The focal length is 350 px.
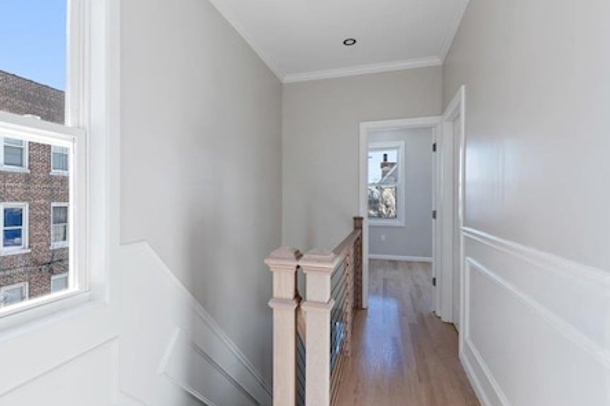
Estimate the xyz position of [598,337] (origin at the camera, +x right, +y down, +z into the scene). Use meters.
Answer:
(0.77, 0.36, 1.05)

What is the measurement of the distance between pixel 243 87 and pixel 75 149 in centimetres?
186

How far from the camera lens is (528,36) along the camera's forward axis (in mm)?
1526

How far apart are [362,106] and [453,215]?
1443 mm

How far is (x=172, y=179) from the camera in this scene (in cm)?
192

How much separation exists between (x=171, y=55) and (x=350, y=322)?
2.22 metres

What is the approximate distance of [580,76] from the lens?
114cm

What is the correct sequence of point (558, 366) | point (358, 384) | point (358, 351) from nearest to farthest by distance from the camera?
point (558, 366) → point (358, 384) → point (358, 351)

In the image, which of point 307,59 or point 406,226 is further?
point 406,226

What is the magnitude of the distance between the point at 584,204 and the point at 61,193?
1.81m

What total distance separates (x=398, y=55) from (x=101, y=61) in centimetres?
289

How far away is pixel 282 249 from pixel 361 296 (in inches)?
98.2

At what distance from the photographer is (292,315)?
1.48 m

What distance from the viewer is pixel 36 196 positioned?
1229mm

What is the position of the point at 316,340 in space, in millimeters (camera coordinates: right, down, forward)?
(33, 563, 1466)

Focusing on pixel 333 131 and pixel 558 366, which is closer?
pixel 558 366

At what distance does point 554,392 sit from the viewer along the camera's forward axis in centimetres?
130

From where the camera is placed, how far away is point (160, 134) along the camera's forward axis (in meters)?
1.81

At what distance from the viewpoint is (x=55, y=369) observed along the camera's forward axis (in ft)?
3.84

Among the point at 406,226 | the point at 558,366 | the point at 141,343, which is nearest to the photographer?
the point at 558,366

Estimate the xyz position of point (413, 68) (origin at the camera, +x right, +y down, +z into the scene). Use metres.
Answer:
(1.07, -1.38, 3.70)

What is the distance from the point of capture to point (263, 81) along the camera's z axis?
350 centimetres

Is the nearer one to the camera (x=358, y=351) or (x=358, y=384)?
(x=358, y=384)
